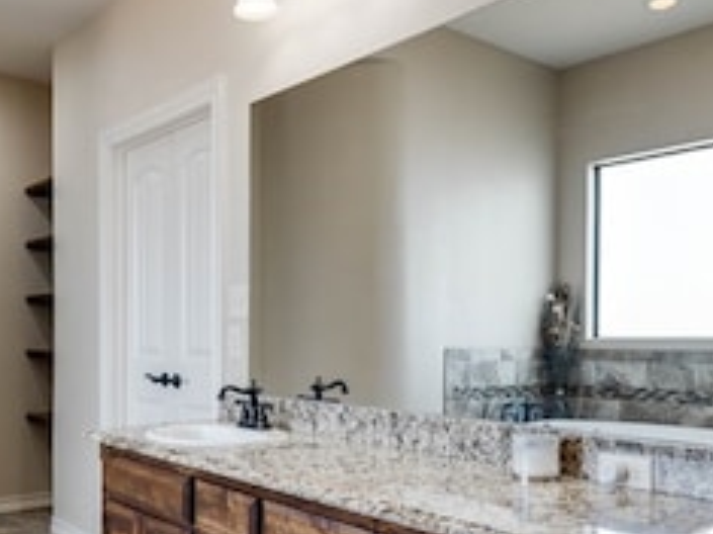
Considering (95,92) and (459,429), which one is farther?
(95,92)

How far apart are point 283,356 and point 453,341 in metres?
0.81

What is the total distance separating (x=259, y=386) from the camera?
9.33 feet

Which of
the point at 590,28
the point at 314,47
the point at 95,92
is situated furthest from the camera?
the point at 95,92

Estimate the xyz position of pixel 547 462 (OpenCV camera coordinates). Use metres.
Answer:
(0.43, 0.45, 1.80)

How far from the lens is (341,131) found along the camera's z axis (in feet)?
8.48

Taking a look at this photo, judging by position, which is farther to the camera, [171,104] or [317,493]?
[171,104]

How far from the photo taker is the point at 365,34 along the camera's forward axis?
2524 millimetres

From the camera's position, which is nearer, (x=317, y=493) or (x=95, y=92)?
(x=317, y=493)

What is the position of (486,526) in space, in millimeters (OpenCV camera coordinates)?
(222, 454, 1360)

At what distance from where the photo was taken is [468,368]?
2.10 meters

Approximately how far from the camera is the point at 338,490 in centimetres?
167

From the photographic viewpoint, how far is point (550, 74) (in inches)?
79.4

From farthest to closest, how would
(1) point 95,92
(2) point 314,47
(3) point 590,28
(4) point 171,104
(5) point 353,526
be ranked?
(1) point 95,92 > (4) point 171,104 > (2) point 314,47 > (3) point 590,28 > (5) point 353,526

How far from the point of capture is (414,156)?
234cm

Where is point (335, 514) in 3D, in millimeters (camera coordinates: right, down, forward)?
(-50, 536, 1664)

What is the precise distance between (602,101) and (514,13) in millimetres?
353

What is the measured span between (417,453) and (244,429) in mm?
771

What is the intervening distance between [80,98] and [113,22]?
0.46 metres

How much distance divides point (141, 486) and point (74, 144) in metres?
2.35

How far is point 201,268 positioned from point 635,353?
192 cm

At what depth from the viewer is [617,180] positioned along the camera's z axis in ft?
6.21

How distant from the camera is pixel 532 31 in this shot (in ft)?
6.78
